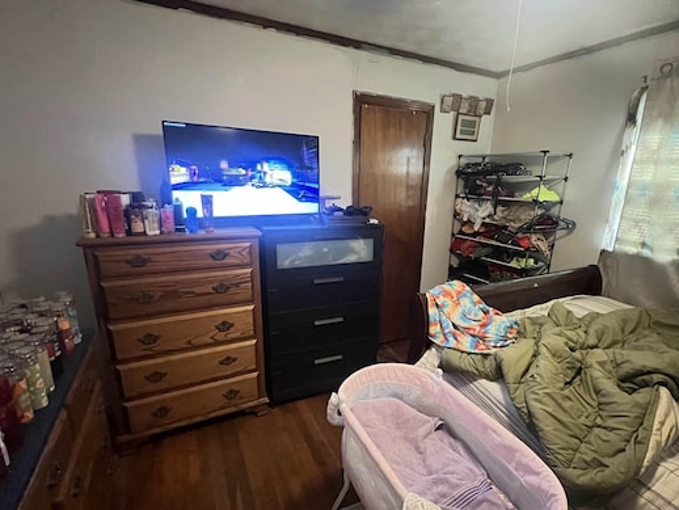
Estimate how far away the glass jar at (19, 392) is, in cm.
94.8
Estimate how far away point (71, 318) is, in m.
1.446
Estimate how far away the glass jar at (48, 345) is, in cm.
120.6
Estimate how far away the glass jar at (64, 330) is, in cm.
134.9
